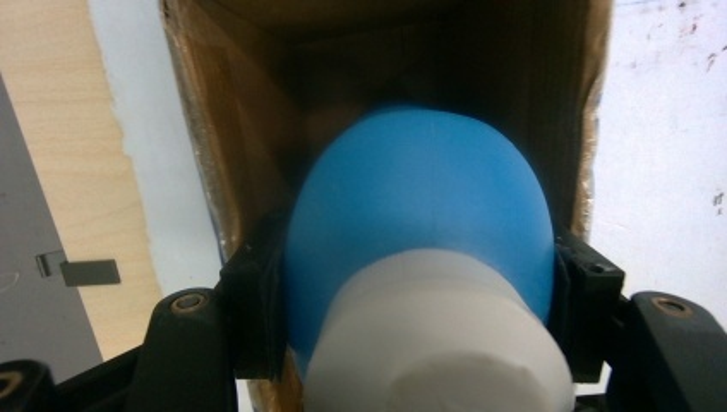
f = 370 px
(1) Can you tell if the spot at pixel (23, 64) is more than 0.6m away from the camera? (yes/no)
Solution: No
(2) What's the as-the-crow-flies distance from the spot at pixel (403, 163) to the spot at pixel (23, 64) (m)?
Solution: 0.312m
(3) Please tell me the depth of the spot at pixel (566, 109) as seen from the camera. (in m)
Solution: 0.096m
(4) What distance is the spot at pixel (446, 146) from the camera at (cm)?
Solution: 7.7cm
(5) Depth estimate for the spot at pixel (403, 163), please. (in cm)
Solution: 7.5cm
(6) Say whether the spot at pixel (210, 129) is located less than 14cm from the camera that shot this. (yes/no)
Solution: Yes
